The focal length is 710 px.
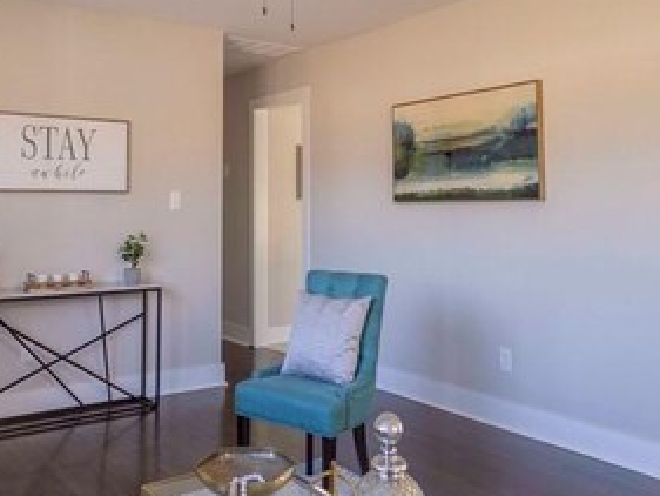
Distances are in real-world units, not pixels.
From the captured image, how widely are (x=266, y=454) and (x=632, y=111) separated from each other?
8.02 ft

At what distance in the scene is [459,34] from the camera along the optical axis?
4.32 m

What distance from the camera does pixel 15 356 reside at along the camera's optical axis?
13.6ft

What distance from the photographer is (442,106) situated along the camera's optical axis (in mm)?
4416

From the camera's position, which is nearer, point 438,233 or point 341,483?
point 341,483

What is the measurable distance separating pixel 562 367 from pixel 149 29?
324cm

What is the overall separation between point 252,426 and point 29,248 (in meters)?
1.68

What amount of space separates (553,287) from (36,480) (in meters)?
2.71

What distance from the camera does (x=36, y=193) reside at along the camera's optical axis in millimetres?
4197

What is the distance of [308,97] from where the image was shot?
5.53 metres

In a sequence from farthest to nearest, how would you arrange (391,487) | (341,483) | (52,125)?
(52,125), (341,483), (391,487)

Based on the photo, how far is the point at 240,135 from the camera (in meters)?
6.34

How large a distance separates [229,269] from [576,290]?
3.56 metres

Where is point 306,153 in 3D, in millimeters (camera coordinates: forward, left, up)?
(5526, 193, 758)

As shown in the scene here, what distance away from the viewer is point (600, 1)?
3.58 meters

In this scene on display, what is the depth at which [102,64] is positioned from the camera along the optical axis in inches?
172

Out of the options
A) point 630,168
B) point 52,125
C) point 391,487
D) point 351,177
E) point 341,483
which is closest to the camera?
point 391,487

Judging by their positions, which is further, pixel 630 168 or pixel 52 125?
pixel 52 125

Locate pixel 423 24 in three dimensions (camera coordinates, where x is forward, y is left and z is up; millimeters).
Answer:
(4538, -607, 1469)

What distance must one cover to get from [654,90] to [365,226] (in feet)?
7.20

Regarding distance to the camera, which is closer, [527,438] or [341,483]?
[341,483]

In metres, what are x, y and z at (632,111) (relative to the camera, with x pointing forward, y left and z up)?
(3.52, -1.47, 0.68)

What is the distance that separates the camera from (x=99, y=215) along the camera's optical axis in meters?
4.47
